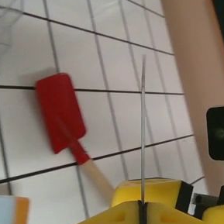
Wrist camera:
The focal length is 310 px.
- Is the red spatula at (63, 116) less than 17 centimetres from the camera? Format: JSON
- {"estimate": false}
- I'd like the distance from the camera to the spot at (180, 22). Report lengths in centimeters. No need to be exact. Format: JSON
- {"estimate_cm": 80}
- Judging from the image, how far is the red spatula at (63, 116) from the spot at (152, 189), in centimeters? No need to be exact. Format: JSON
- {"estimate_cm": 21}
- Please report the distance between the lens and the spot at (114, 31). Report lengths in centimeters. No need to be exact. Format: JSON
- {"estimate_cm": 55}
- Depth reading at the spot at (5, 33), in centimeters? No need to be exact. Format: JSON
- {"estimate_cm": 37}
- Estimate how far from the lens the spot at (38, 140) is. Report lengths in centimeters. No need to be exact. Format: JSON
- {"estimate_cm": 37}
- Tell me which of the spot at (152, 189) and the spot at (190, 34) is more distant from the lens. Format: JSON
- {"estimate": "spot at (190, 34)"}
- please estimate depth for the spot at (181, 12)
Report lengths in centimeters. No need to be exact. Format: JSON
- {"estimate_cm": 79}
